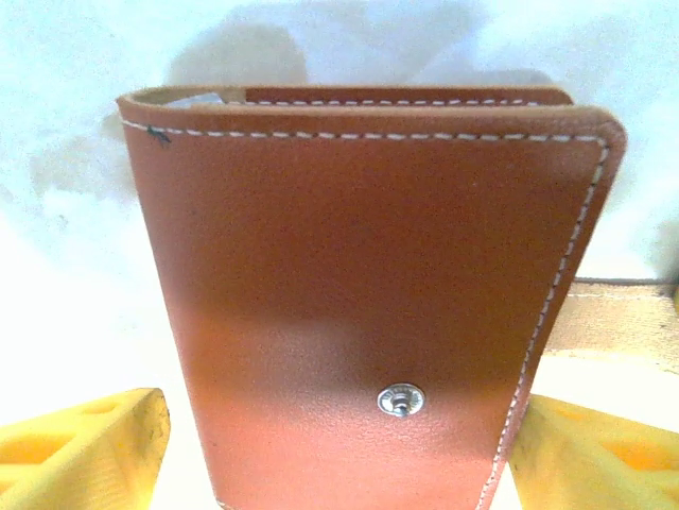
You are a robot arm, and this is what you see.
Tell me where the brown leather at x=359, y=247 is, measured from the fingertips: x, y, z in m, camera axes x right, y down, z forward.
[0.003, -0.036, -0.032]
camera frame (x right, y down, z forward): where is the small metal snap relative to the fingertip point, in m?
[0.012, -0.008, -0.015]
